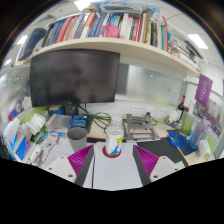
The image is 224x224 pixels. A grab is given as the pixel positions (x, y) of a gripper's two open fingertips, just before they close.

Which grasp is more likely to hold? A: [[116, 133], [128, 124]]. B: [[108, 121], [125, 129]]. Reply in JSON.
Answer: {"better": "B", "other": "slips"}

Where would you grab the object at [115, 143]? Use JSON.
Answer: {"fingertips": [[107, 124], [124, 127]]}

